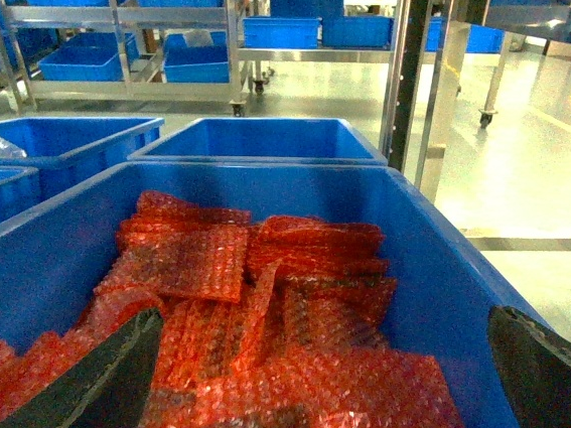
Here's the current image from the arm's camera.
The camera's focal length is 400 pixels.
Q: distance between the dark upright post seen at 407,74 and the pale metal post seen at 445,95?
About 7.9 cm

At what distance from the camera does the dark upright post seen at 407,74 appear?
About 74.6 cm

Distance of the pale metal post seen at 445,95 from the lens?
About 74.1 cm

